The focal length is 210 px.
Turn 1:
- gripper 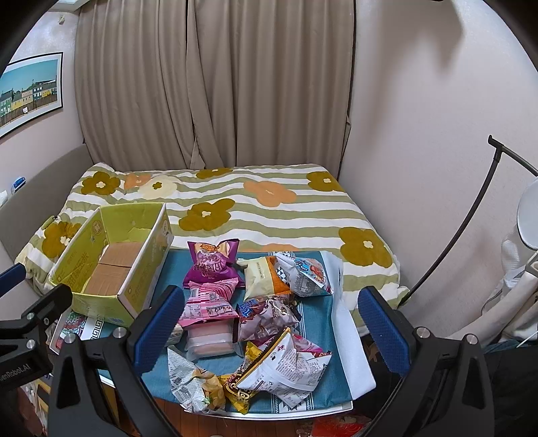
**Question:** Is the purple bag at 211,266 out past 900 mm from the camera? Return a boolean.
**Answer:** false

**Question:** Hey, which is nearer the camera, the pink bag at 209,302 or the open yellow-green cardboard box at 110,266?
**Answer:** the pink bag

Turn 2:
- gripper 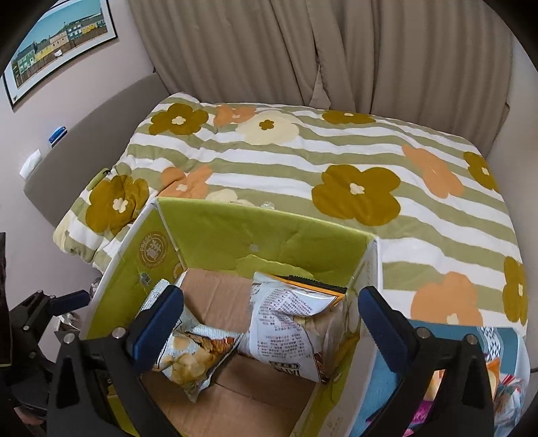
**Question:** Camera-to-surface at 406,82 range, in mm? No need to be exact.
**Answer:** roughly 765 mm

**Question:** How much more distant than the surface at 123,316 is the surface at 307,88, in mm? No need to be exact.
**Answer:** roughly 820 mm

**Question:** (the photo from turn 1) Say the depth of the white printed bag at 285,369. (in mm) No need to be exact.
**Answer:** roughly 246 mm

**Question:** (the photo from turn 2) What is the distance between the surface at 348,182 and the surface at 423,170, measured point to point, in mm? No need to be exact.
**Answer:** roughly 341 mm

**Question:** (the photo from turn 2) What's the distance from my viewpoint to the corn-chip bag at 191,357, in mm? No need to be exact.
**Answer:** roughly 185 mm

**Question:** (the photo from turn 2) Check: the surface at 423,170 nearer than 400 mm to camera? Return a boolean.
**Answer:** false

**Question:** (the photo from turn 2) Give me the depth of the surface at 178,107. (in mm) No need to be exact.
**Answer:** roughly 968 mm

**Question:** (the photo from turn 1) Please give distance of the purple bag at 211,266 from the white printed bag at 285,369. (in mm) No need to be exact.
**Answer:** roughly 285 mm

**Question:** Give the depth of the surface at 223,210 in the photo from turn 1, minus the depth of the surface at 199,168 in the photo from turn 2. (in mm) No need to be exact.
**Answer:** 217 mm

